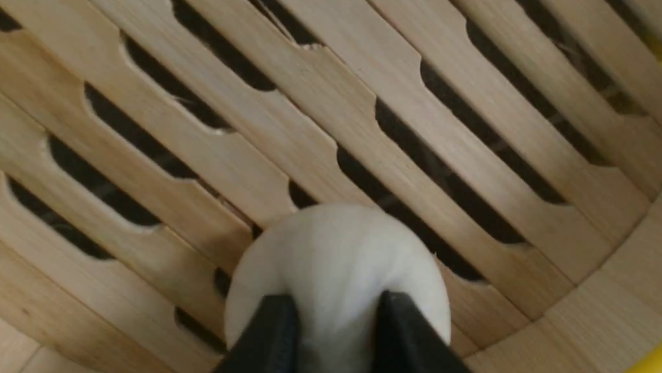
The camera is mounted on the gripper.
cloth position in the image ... cloth not found
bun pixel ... (337, 244)
